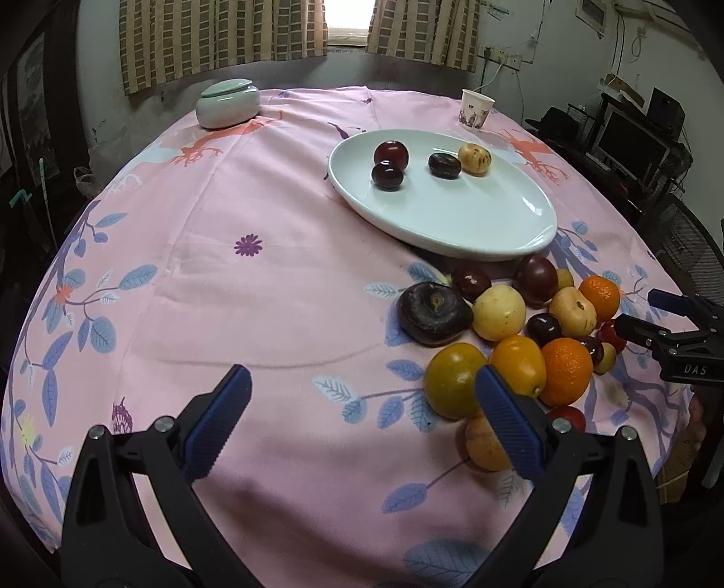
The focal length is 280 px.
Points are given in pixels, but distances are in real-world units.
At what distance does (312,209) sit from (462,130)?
408 mm

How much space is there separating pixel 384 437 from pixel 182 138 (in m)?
0.57

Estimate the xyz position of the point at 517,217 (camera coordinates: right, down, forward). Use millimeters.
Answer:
(176, -79, 274)

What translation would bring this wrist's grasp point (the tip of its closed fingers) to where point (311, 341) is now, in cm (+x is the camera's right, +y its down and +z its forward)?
(-3.1, -0.1, 4.0)

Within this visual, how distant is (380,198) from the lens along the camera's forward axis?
0.27 meters

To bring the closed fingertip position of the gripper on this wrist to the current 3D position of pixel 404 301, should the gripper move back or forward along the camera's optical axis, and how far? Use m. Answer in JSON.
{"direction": "forward", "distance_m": 0.042}

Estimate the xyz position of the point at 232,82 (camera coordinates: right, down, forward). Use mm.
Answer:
(-256, -405, 396)

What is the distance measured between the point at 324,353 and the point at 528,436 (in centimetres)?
12.6

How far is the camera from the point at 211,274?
0.20 metres

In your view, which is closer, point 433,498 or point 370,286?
point 433,498

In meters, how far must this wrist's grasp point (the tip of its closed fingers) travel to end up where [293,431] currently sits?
0.06

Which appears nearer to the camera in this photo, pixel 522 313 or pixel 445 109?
pixel 522 313

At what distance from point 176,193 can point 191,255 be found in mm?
129

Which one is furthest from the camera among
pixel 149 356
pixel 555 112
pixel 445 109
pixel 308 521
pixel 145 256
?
pixel 555 112

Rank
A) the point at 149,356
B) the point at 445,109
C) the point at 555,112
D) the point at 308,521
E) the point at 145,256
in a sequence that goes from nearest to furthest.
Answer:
the point at 308,521, the point at 149,356, the point at 145,256, the point at 445,109, the point at 555,112

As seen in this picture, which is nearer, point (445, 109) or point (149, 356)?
point (149, 356)

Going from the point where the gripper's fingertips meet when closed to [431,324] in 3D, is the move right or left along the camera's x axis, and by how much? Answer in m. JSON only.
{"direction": "right", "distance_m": 0.042}

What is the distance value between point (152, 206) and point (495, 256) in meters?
0.36

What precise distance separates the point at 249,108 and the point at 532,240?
530 millimetres

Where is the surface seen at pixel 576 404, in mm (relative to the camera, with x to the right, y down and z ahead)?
(154, 84, 142)

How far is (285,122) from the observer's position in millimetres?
431

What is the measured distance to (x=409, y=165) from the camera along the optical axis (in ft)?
1.06

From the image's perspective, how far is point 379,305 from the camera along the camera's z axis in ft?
0.63

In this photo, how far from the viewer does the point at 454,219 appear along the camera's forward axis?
25.7 cm

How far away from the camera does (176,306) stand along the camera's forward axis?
0.17 meters

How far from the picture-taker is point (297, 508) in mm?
102

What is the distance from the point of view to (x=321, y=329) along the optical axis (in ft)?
0.58
